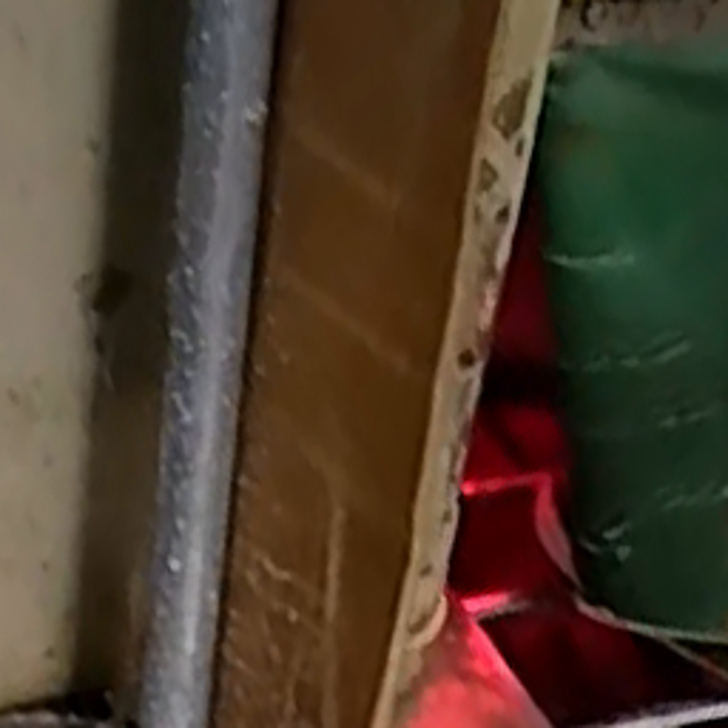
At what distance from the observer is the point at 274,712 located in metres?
0.466

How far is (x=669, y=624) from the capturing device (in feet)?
2.055

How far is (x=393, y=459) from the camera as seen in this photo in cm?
39.5

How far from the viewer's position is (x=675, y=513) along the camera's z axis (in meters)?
0.603

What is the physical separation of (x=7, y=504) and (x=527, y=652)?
1.652ft

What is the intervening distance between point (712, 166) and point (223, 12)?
0.213 m

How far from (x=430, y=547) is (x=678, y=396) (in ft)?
0.352

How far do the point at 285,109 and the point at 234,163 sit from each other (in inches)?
0.72

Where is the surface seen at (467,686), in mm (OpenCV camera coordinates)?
(34, 109, 580)

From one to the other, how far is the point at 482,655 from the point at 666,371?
0.120m

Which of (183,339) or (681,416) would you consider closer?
(183,339)

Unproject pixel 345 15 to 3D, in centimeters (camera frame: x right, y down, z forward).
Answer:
(-0.4, -7.7, 37.3)

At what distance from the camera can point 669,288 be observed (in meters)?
0.558

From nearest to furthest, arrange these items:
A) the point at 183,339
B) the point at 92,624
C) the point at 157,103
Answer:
the point at 183,339 < the point at 157,103 < the point at 92,624

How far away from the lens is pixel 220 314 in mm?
422

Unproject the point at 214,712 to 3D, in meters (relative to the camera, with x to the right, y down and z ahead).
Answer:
(-0.044, 0.101, 0.494)

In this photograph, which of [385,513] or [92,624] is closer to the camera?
[385,513]

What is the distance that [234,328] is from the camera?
0.426 meters

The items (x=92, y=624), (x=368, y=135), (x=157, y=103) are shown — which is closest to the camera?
(x=368, y=135)

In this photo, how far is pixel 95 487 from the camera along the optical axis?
0.506m

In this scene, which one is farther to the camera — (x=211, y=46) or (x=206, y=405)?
(x=206, y=405)

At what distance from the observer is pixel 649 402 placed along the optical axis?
1.907 ft

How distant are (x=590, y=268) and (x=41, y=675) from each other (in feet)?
0.717
